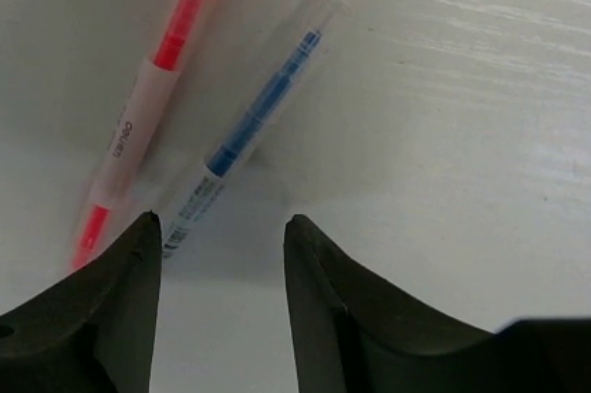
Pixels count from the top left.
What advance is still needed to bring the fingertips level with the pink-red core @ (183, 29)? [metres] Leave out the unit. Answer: 0.028
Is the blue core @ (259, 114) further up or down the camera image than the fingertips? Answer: up
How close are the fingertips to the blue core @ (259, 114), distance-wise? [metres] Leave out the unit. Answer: 0.030
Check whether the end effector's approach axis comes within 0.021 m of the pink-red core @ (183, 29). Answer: no
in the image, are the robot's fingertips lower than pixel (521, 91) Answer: yes
